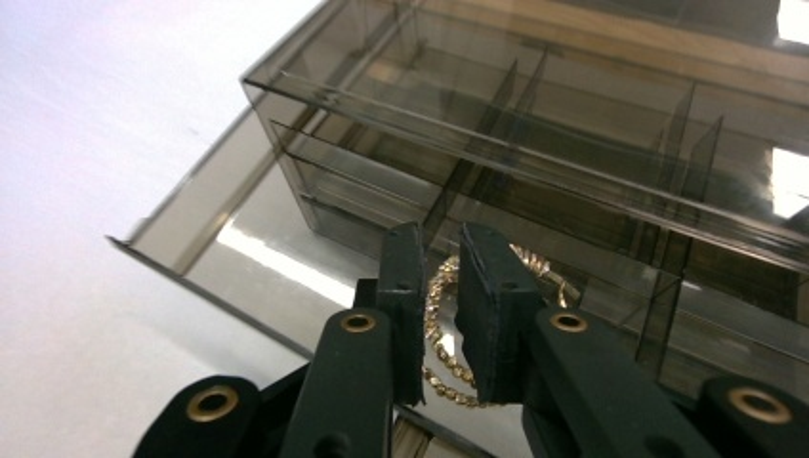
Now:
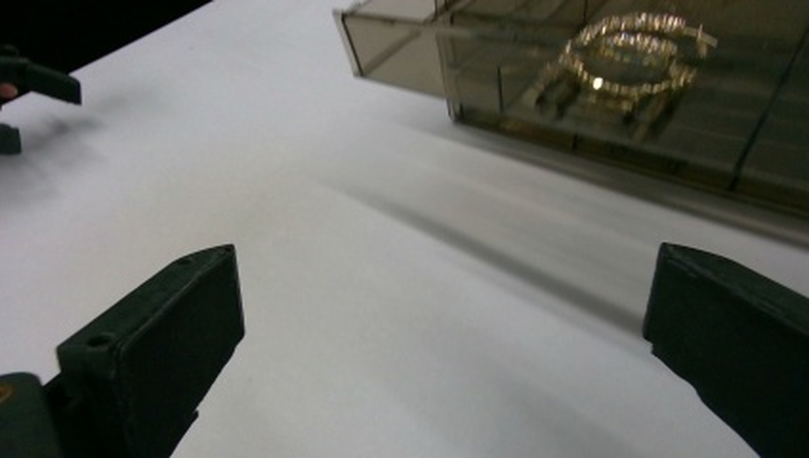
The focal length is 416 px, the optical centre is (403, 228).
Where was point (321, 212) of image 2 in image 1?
[159, 382]
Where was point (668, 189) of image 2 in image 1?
hidden
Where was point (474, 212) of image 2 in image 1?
hidden
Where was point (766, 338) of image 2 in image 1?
on the gripper
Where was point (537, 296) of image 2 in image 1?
out of view
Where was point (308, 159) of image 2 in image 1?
[137, 288]
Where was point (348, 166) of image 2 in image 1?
[190, 302]
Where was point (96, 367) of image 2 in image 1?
on the gripper
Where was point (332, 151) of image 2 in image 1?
[169, 276]
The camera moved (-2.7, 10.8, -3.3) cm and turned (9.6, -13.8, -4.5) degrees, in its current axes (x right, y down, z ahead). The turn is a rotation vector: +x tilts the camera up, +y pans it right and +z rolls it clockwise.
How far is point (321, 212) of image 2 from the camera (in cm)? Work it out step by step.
In image 1: (159, 382)
Lens distortion: small
Without the rotation = (159, 382) rotated by (-9.6, 13.8, 4.5) degrees = (254, 429)
Parallax in y = 429 − 212 = 217 px
Pixels from centre = 429 − 228 = 201 px
Depth = (focal length × move down − pixels from centre × move ahead) / parallax = (416 × 10.8 − 201 × (-3.3)) / 217 = (4492.8 − (-663.3)) / 217 = 5156.1 / 217 = 23.8 cm
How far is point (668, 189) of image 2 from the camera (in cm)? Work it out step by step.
In image 1: hidden, so can't triangulate
Depth by eye ≈ 19.8 cm
